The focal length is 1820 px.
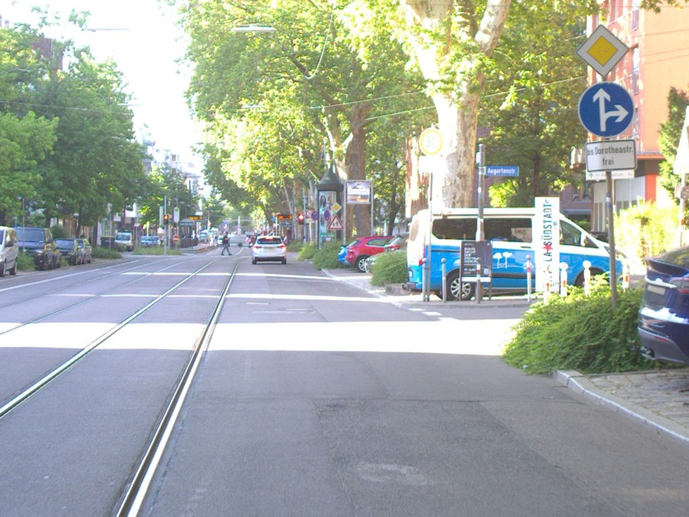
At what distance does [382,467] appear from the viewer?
11.8 metres

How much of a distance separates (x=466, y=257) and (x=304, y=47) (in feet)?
133

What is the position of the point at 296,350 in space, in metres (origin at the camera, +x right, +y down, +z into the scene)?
(-0.61, 1.16, 22.93)

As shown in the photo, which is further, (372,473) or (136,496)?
(372,473)

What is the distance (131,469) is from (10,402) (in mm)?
4636

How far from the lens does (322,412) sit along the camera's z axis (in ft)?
50.6

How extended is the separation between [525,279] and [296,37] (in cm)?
4126

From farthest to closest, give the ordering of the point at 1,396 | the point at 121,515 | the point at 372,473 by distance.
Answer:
the point at 1,396, the point at 372,473, the point at 121,515

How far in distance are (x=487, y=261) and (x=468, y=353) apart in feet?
54.3

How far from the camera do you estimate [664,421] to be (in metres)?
14.9

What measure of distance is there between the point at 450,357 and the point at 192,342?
4409 millimetres

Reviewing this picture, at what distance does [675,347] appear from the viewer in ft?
56.0

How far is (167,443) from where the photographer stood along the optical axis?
43.3 ft

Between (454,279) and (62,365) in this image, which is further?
(454,279)

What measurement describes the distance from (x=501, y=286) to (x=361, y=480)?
29.3 metres

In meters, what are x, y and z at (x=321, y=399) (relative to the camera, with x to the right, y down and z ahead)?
(-0.21, 1.27, 16.48)

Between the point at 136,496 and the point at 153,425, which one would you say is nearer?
the point at 136,496

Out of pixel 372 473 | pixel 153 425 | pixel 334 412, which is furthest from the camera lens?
pixel 334 412

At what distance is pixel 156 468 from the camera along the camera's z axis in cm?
1177

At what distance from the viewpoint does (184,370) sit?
64.8ft

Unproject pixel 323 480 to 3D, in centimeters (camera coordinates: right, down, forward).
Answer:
(-13, 135, 1113)

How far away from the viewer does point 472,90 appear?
51620mm

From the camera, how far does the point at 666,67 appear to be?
260 feet
